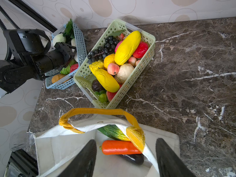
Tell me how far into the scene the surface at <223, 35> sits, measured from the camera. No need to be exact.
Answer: 0.29 meters.
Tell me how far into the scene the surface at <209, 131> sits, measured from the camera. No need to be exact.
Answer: 0.26 meters.
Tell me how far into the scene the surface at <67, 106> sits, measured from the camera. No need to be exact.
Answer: 0.53 meters.
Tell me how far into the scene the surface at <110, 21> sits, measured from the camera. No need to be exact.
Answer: 0.51 meters.
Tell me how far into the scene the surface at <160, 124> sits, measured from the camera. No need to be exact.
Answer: 0.32 meters.
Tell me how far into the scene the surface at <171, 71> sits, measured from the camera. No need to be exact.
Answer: 0.34 meters.
